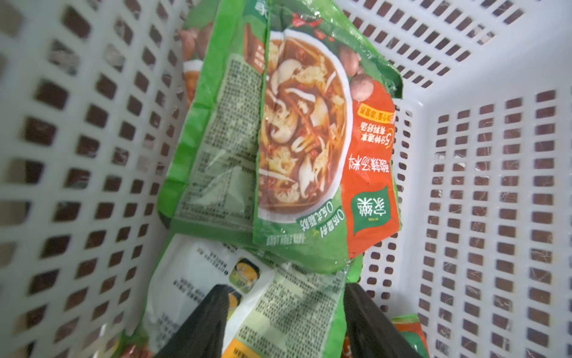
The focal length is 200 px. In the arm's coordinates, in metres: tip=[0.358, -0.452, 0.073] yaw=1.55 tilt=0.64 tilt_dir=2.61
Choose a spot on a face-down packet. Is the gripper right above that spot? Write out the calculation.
Face-down packet: pixel (257, 298)
Where the gripper would land: (267, 267)
Gap right in the image ~ -0.007 m
Gap up in the image ~ -0.016 m
Image right, in the arm's axes = (cos(yaw), sin(yaw)) = (cos(1.55), sin(1.55)) = (0.021, 1.000)
Image up, in the arm's axes = (-sin(yaw), cos(yaw)) = (-1.000, 0.021)
Move = gap right * image right + gap up * image up = -0.007 * (0.021, 1.000) + (-0.016) * (-1.000, 0.021) = (0.016, -0.007) m
Goal = tip + move = (0.358, -0.452) + (0.016, -0.007) = (0.374, -0.459) m
Distance to move = sqrt(0.016**2 + (-0.007)**2) = 0.017 m
Lined up (within 0.02 m)? 0.017 < 0.02, so yes
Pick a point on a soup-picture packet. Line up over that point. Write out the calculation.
Soup-picture packet: pixel (309, 139)
Where the gripper would land: (267, 267)
Gap right in the image ~ 0.021 m
Gap up in the image ~ 0.074 m
Image right, in the arm's axes = (cos(yaw), sin(yaw)) = (cos(1.55), sin(1.55)) = (0.021, 1.000)
Image up, in the arm's axes = (-sin(yaw), cos(yaw)) = (-1.000, 0.021)
Move = gap right * image right + gap up * image up = 0.021 * (0.021, 1.000) + 0.074 * (-1.000, 0.021) = (-0.074, 0.023) m
Goal = tip + move = (0.358, -0.452) + (-0.074, 0.023) = (0.284, -0.429) m
Distance to move = sqrt((-0.074)**2 + 0.023**2) = 0.077 m
Lined up before the move (within 0.02 m)? 0.077 >= 0.02, so no
